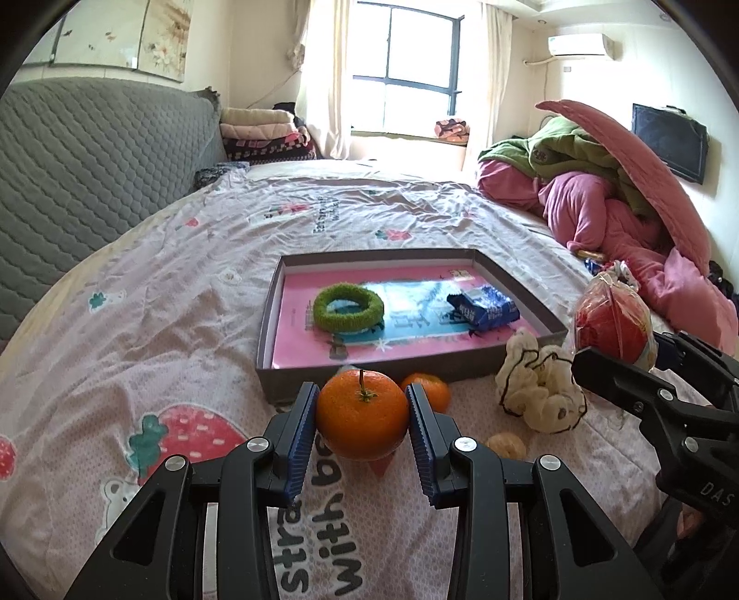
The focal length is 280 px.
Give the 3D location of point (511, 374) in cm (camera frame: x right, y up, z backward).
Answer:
(10.7, -4.2, -18.6)

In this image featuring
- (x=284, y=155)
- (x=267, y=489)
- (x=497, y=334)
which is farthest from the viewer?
(x=284, y=155)

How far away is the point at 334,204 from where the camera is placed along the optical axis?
66.7cm

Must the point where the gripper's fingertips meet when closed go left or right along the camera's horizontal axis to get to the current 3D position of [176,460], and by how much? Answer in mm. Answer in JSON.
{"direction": "left", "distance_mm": 56}

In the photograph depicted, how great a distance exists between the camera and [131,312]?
0.289 m

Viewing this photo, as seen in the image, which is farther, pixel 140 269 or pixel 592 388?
pixel 140 269

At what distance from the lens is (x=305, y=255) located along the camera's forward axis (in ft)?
1.284

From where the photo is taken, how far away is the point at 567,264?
1.614 feet

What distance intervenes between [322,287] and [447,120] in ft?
10.057

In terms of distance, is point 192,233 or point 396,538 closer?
point 396,538

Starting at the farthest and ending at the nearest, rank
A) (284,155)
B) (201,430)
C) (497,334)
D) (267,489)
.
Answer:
(284,155) → (497,334) → (201,430) → (267,489)

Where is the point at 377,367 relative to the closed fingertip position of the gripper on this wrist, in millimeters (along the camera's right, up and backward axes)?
(10, -3, -83)

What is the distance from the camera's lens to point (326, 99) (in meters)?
2.052

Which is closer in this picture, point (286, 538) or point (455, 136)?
point (286, 538)

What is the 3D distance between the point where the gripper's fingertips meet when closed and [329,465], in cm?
8.5

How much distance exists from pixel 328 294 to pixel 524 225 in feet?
2.288

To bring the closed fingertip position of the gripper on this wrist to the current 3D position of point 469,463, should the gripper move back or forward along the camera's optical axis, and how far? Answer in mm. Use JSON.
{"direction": "back", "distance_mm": 60}

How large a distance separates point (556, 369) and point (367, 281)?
0.843 feet

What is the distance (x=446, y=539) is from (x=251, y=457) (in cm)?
14.2

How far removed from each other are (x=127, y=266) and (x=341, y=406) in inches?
21.05

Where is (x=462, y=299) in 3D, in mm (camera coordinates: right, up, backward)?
(111, 19, -314)

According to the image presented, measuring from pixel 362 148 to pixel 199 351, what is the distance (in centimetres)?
289.2

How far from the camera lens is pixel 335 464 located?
17.8cm

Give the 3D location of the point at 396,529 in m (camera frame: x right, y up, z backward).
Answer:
(0.020, -0.132, -0.140)

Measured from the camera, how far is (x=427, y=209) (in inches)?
27.55

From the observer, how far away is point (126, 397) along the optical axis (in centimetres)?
17.7

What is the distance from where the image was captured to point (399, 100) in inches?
109.74
